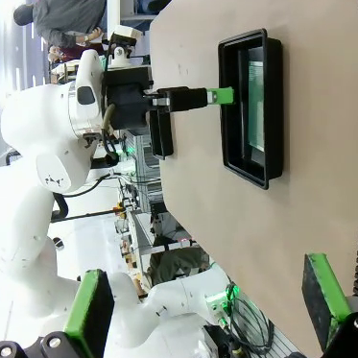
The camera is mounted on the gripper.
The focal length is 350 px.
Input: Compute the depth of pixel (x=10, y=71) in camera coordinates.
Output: 5.09 meters
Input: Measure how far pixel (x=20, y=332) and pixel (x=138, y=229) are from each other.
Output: 2.01 meters
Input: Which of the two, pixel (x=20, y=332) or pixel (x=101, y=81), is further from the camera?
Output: pixel (x=20, y=332)
